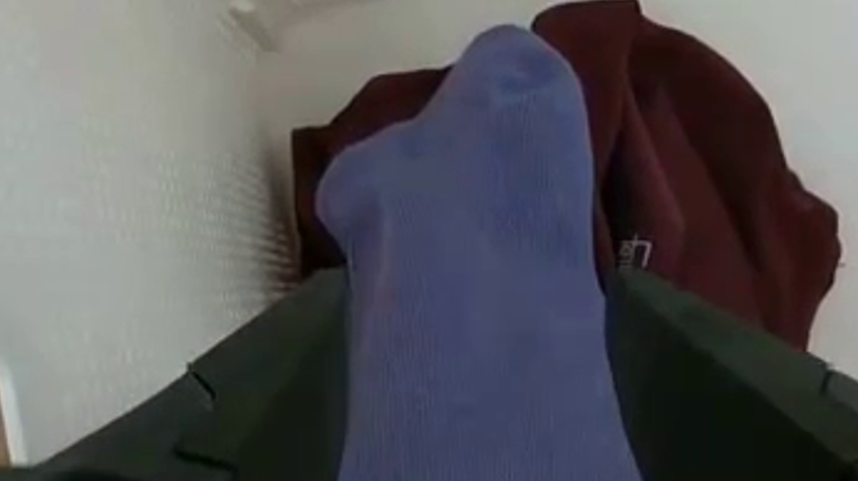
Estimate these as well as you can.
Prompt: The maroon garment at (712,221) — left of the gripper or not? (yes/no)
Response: no

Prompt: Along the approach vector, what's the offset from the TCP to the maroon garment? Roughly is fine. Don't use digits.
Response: eleven centimetres

